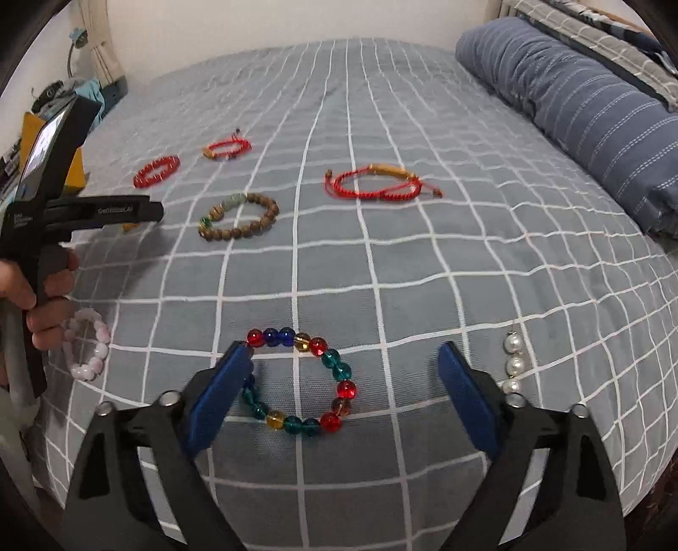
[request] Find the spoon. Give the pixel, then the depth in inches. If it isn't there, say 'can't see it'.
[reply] can't see it
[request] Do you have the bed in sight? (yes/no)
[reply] Yes
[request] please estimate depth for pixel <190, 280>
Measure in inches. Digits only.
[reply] 6.3
